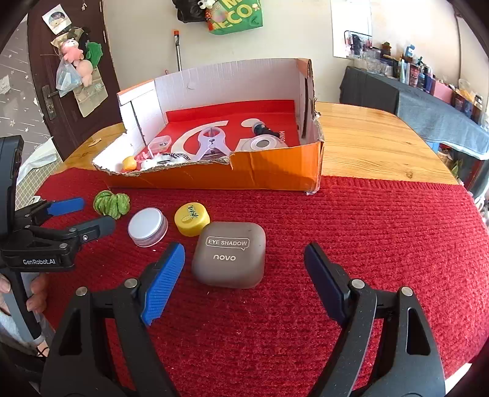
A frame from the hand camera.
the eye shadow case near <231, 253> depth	11.2 cm.
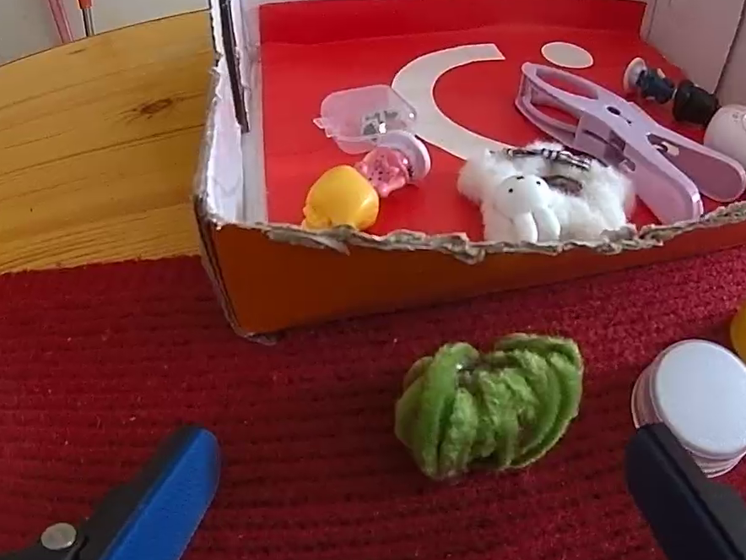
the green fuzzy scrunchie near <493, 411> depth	10.3 cm.
